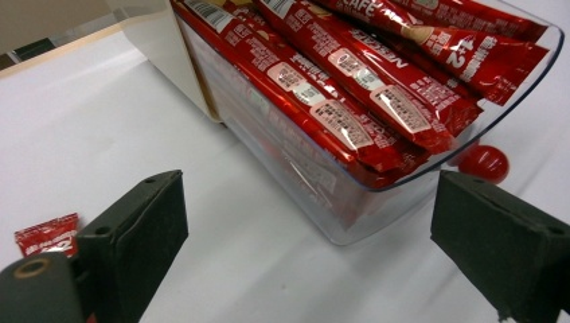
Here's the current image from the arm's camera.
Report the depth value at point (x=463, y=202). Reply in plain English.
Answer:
Somewhere near 7.9 cm.
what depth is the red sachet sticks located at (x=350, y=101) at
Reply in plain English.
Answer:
Depth: 13.0 cm.
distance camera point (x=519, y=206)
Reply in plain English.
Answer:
Looks like 6.9 cm.
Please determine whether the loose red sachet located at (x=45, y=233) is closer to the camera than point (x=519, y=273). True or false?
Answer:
False
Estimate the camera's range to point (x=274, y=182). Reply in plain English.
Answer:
Around 16.8 cm.
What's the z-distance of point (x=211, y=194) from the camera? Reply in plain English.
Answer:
I'd say 16.8 cm.
